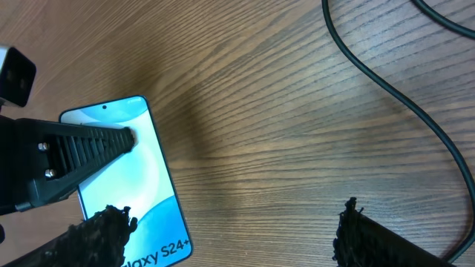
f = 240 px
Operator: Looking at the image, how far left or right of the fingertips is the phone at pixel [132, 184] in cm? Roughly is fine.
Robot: left 9
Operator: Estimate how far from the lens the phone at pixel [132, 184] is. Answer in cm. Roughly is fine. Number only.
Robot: 21
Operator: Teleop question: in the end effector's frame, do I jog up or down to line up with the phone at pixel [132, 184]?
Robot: down
